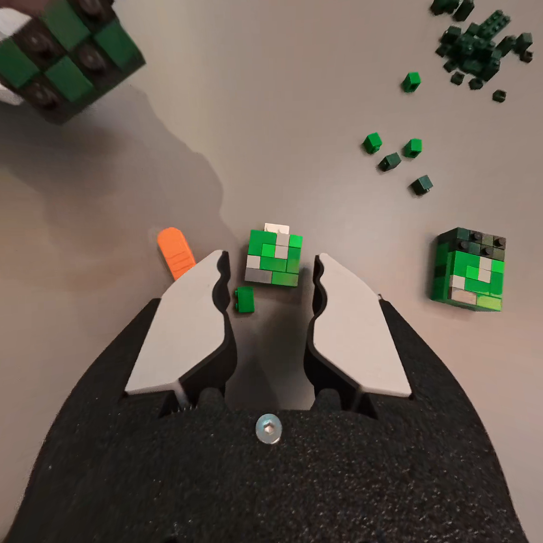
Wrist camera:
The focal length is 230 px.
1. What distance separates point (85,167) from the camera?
The depth is 157 millimetres.
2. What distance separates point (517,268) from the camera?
The depth is 163 millimetres.
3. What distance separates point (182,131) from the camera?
The depth is 166 millimetres.
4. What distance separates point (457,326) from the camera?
The depth is 153 millimetres.
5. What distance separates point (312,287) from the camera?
The depth is 153 millimetres.
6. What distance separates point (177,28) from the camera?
The depth is 180 millimetres.
